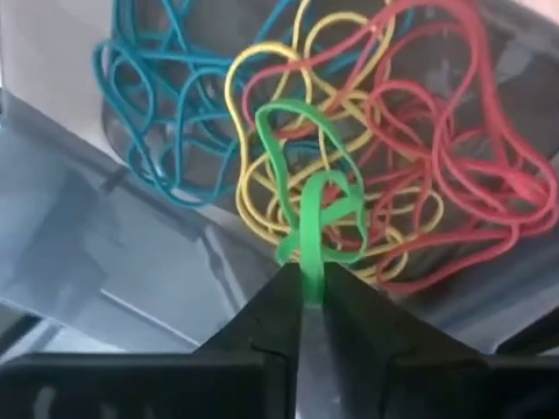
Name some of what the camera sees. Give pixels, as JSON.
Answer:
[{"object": "green rubber band", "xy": [311, 215]}]

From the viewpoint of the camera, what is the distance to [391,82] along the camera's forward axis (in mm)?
133

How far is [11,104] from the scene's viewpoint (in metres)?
0.183

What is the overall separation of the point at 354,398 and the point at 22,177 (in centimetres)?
20.4

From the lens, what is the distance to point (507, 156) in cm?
14.6

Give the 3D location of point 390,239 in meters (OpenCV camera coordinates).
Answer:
(0.049, 0.013, 0.168)

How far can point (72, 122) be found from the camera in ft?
0.600

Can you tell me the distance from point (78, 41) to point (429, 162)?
0.152 meters

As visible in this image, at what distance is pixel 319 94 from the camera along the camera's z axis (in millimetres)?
143

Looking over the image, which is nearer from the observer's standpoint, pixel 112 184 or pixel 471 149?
pixel 471 149

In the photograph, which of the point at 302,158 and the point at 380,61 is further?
the point at 302,158

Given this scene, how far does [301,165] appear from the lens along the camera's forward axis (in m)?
0.162

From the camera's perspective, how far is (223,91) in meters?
0.154

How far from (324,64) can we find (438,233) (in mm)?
89

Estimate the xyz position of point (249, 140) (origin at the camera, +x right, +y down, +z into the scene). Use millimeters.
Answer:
(-12, -29, 160)

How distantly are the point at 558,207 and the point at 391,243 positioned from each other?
6.9cm

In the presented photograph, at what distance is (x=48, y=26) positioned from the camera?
0.157 m

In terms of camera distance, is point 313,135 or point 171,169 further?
point 171,169
